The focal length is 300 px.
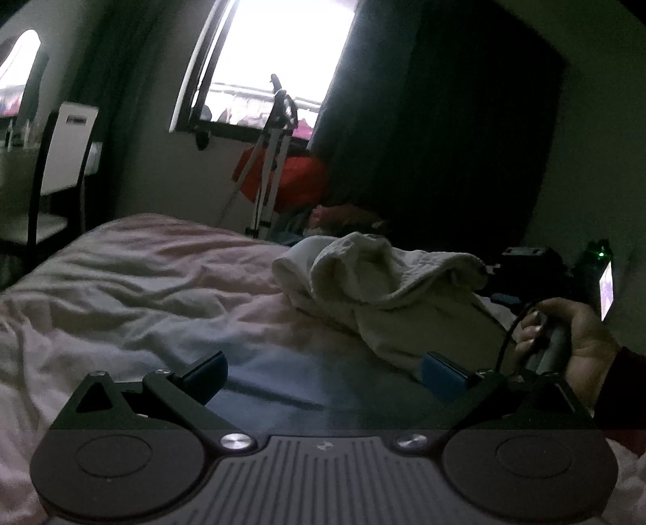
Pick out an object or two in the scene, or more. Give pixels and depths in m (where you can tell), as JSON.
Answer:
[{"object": "crumpled white garment", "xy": [375, 282]}, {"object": "bed", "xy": [120, 275], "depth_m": 0.354}]

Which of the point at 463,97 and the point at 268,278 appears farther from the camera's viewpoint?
the point at 463,97

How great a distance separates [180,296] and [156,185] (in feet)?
4.750

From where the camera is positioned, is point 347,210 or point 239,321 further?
point 347,210

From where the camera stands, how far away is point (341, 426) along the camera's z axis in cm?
24.4

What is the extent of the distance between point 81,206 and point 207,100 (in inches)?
37.24

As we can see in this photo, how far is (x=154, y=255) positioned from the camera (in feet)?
1.346

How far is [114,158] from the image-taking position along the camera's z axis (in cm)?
131.5

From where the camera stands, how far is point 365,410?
273 mm

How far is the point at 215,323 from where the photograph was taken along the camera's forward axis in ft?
1.137

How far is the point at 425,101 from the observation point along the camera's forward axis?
53.38 inches

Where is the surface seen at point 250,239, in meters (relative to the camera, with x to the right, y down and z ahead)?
(-0.156, -0.091, 0.605)

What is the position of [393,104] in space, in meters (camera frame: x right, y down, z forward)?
(0.339, -0.922, 1.339)

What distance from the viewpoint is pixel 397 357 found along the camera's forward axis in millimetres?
338

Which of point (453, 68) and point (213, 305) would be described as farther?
point (453, 68)

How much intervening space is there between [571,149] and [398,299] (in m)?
2.153

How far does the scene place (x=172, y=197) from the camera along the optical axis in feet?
4.850

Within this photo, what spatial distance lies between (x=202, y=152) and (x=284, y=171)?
0.597m
